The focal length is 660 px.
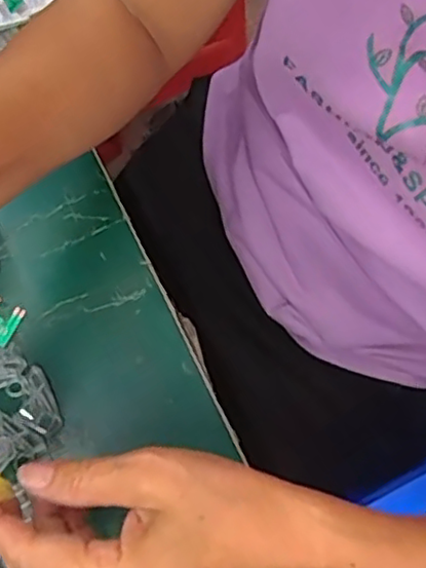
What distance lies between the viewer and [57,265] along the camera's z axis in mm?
404

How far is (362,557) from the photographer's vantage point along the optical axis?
0.931ft

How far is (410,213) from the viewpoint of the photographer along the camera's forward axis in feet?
1.111

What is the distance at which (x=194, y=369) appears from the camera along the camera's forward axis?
0.390 m

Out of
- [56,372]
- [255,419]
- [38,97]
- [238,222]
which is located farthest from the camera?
[255,419]

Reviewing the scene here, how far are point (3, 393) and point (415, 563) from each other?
0.224 metres

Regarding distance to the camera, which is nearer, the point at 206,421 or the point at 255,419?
the point at 206,421

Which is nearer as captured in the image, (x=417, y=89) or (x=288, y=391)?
(x=417, y=89)

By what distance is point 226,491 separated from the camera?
0.274 metres

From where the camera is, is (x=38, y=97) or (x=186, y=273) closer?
(x=38, y=97)

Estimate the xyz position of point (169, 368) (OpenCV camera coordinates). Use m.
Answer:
(-0.026, 0.049, 0.387)

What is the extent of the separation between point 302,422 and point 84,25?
396mm

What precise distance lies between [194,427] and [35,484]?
0.111 m

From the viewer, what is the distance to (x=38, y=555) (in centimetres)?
26.1

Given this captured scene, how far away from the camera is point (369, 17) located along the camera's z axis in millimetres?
278

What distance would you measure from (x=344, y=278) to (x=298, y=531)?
8.14 inches

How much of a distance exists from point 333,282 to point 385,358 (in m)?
0.061

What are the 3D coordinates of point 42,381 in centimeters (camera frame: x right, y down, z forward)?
(-9.7, 5.5, 37.3)

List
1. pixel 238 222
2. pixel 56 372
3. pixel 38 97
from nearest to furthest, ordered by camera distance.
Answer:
pixel 38 97 → pixel 56 372 → pixel 238 222

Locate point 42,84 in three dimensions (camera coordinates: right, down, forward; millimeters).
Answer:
(-83, -97, 310)

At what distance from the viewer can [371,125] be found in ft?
1.035

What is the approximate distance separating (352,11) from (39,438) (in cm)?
26.8

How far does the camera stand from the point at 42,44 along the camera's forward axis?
0.320m
